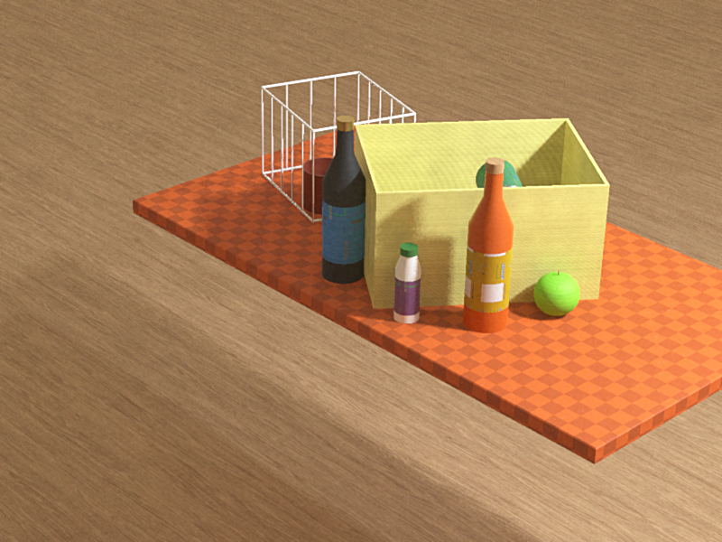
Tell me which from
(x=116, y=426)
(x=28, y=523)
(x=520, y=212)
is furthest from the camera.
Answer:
(x=116, y=426)

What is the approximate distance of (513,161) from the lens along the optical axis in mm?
3066

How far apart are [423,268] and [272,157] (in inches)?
22.67

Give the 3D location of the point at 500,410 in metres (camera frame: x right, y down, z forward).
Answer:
(0.221, 0.221, 2.596)

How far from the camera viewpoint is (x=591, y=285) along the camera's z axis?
2869mm

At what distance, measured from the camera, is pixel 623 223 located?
4940mm

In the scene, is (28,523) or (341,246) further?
(28,523)

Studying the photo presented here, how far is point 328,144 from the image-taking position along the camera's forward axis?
3.47 metres

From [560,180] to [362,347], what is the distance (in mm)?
1268

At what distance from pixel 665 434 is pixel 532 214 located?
1297 millimetres

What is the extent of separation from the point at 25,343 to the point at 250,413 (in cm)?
67.8

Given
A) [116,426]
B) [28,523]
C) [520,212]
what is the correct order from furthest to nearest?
[116,426] → [28,523] → [520,212]

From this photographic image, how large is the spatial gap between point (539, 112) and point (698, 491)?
7.490 feet

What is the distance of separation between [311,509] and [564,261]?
41.45 inches

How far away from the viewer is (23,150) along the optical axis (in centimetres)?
534.0

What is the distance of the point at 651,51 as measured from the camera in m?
6.30

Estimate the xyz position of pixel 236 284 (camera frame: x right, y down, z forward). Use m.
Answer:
(-0.345, 0.036, 4.547)

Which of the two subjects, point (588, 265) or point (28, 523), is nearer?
point (588, 265)

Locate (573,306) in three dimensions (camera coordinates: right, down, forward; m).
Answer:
(0.364, 0.061, 2.801)

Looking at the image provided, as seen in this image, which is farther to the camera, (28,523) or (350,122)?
(28,523)

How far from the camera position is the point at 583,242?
282.7 centimetres

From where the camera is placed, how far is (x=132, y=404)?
3.98 m

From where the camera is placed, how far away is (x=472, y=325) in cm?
276.9
